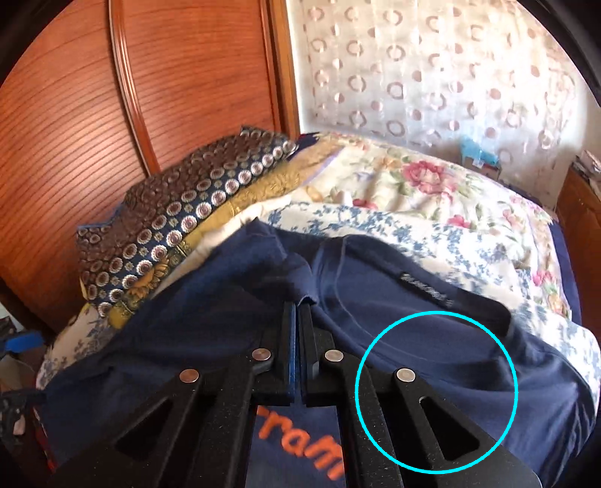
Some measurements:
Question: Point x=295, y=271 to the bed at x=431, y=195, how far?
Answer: 31 inches.

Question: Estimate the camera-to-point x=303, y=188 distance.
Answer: 31 inches.

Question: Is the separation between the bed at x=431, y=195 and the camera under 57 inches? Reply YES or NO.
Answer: YES.

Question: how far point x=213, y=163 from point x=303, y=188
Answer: 22 inches.

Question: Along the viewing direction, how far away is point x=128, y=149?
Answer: 22 inches.

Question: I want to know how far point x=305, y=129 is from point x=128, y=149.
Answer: 71 inches.

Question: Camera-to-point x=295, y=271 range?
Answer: 7 inches.

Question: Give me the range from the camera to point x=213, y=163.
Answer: 10 inches.

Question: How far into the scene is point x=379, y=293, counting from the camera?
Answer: 8 inches.

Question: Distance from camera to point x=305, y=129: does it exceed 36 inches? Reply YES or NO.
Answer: YES.

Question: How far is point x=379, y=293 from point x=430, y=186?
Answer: 32 inches.

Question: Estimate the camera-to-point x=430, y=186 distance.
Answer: 31 inches.

